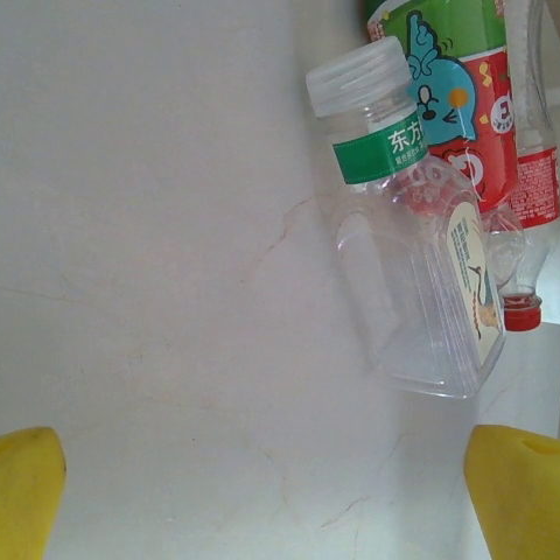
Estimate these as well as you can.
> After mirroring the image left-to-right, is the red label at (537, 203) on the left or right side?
left
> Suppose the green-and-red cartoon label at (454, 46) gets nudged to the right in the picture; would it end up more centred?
no
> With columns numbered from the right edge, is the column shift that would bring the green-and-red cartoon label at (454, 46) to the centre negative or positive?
positive
